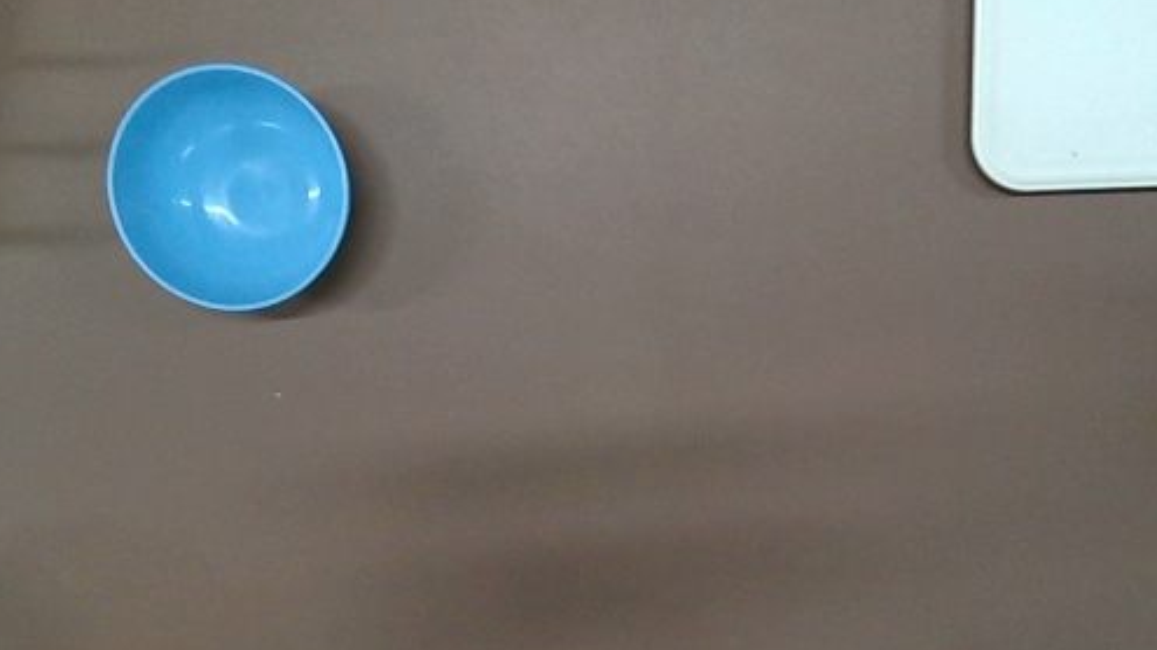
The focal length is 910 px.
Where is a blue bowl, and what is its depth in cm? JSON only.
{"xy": [227, 164], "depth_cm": 53.7}
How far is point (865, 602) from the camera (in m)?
0.591
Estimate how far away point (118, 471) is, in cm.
58.1
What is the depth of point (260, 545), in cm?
58.7
